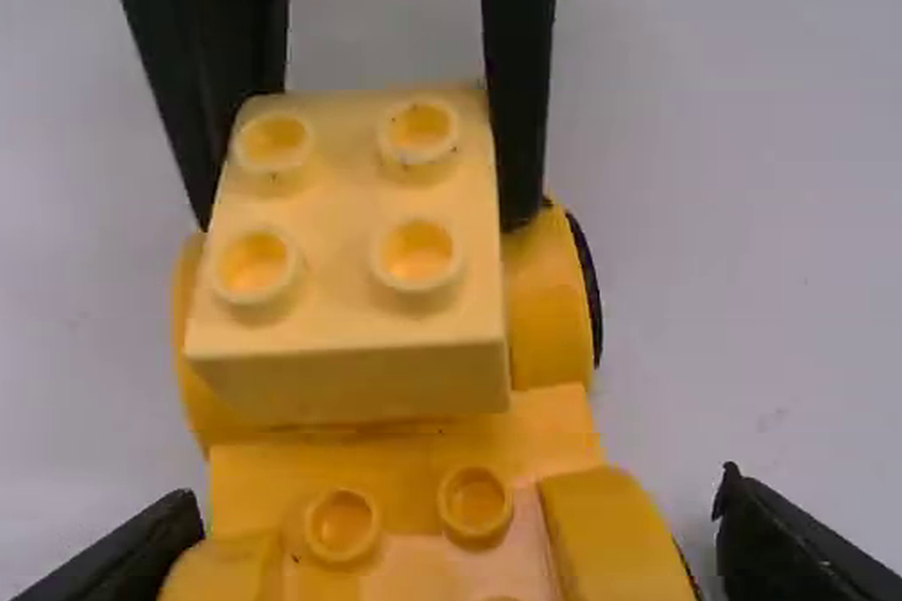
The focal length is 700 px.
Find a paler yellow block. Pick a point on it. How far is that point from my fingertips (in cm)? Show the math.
Where the fingertips would meet: at (461, 521), depth ≈ 9.5 cm
Paler yellow block: at (353, 262), depth ≈ 7.4 cm
Ahead = object depth − fingertip depth = 7.4 − 9.5 = -2.1 cm
Right of the fingertips ≈ -1.1 cm
Down from the fingertips ≈ -3.5 cm
Total distance = √(ahead² + right² + down²) = √((-2.1)² + (-1.1)² + (-3.5)²) = 4.2 cm
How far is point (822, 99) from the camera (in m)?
0.157
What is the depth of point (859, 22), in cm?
17.3
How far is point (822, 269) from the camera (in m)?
0.131
